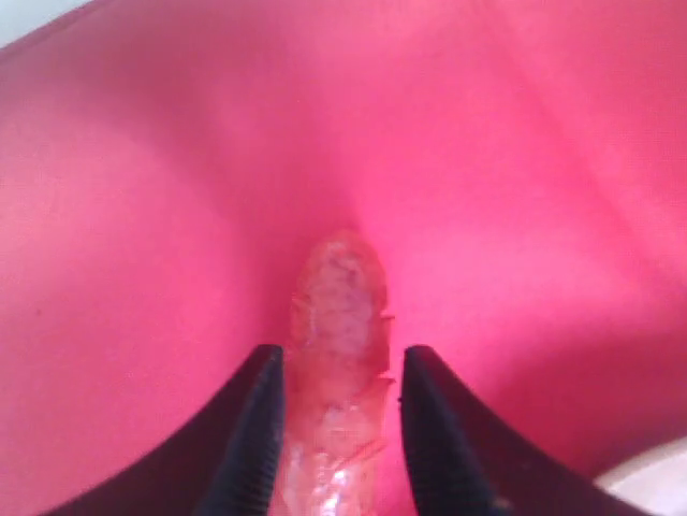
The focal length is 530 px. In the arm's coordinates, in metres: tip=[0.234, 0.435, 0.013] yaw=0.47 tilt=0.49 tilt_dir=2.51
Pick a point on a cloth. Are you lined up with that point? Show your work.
Cloth: at (515, 161)
Spot straight below the gripper: (369, 364)
Gap right in the picture: about 0.040 m
Gap up in the picture: about 0.058 m
Picture right, in the arm's axes = (cos(yaw), sin(yaw)) = (cos(0.47), sin(0.47)) = (0.892, 0.453)
Picture up, in the arm's axes = (-sin(yaw), cos(yaw)) = (-0.453, 0.892)
Move = gap right * picture right + gap up * picture up = 0.040 * (0.892, 0.453) + 0.058 * (-0.453, 0.892) = (0.009, 0.070) m
Target = tip + move = (0.234, 0.435) + (0.009, 0.070) = (0.243, 0.505) m
Distance to move = sqrt(0.009^2 + 0.070^2) = 0.071 m
Lined up (within 0.02 m)? 0.071 >= 0.02, so no
